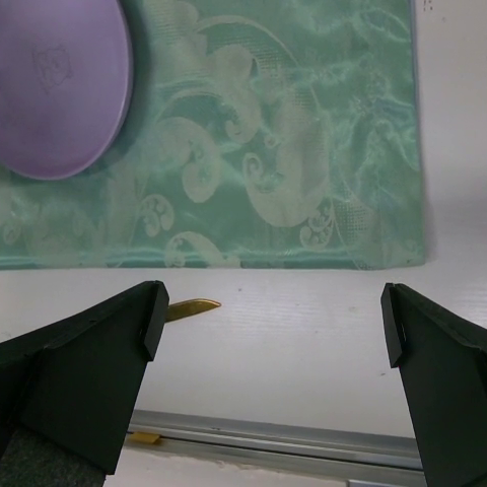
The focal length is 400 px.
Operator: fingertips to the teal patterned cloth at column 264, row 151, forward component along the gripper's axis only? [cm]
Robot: 17.3 cm.
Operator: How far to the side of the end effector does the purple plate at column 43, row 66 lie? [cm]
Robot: Left: 21.4 cm.
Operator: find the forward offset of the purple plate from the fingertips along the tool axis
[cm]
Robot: 26.1 cm.
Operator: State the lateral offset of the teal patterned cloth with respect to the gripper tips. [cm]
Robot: Left: 1.4 cm.
